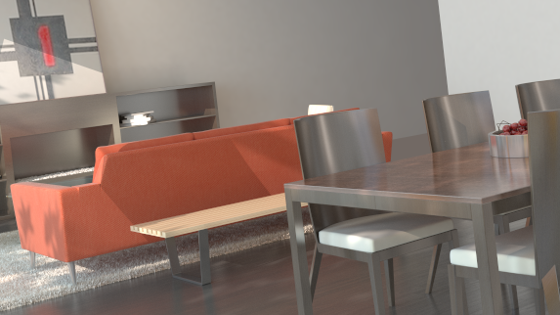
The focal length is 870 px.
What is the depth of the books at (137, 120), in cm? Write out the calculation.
Endpoints: (123, 120), (152, 120)
Real size ≈ 34.2 cm
Apparent size = 152 - 123 = 29 px
Distance from the camera = focal length * real size / apparent size = 870 * 34.2 / 29 = 1026.0 cm
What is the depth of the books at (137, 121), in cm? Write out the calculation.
Endpoints: (120, 122), (154, 120)
Real size ≈ 40.0 cm
Apparent size = sqrt((154 - 120)^2 + (122 - 120)^2) = 34 px
Distance from the camera = focal length * real size / apparent size = 870 * 40.0 / 34 = 1023.5 cm
